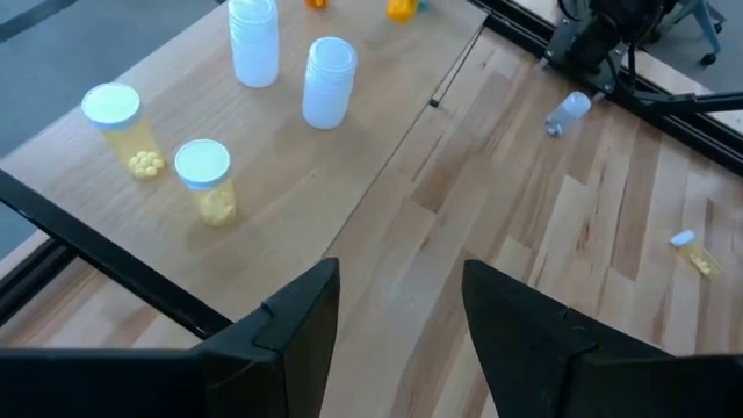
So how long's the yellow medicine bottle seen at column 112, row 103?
62 mm
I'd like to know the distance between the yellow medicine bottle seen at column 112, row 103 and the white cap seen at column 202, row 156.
56 mm
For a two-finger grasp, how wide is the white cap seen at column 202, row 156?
26 mm
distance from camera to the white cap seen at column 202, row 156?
191 mm
